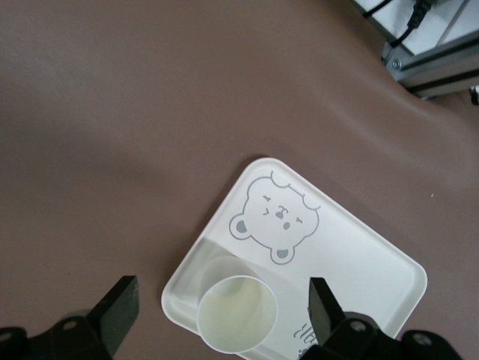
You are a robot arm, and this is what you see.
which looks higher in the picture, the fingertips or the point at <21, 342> the fingertips
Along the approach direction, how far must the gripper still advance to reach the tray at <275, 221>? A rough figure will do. ~18 centimeters
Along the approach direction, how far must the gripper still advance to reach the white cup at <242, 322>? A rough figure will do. ~14 centimeters
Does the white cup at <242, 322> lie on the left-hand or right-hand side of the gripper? right
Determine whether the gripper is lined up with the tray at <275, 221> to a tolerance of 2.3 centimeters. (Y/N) N
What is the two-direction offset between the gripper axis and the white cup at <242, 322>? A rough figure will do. right: 1 centimeter; down: 10 centimeters
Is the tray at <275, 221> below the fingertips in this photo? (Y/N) N
